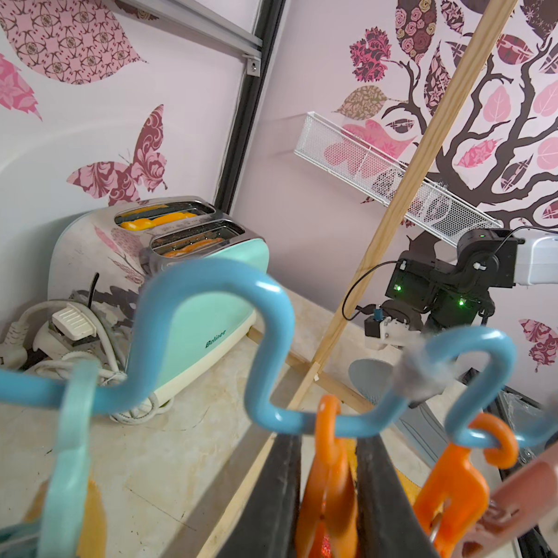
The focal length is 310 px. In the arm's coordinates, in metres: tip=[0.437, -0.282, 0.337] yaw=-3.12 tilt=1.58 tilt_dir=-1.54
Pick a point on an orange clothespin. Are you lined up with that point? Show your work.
Orange clothespin: at (326, 482)
Spot straight below the gripper: (323, 443)
Error right in the picture ≈ -0.002 m
Error up in the picture ≈ -0.017 m
Picture right, in the arm's axes = (cos(yaw), sin(yaw)) = (cos(-3.12), sin(-3.12)) = (-1.000, -0.022)
Picture up, in the arm's axes = (-sin(yaw), cos(yaw)) = (0.022, -1.000)
Move = error right · picture right + error up · picture up = -0.002 · (-1.000, -0.022) + (-0.017) · (0.022, -1.000) = (0.002, 0.017) m
Target = tip + move = (0.437, -0.282) + (0.002, 0.017) = (0.439, -0.265) m
Length of the move = √(0.002² + 0.017²) = 0.017 m
Lined up (within 0.02 m)? 0.017 < 0.02, so yes
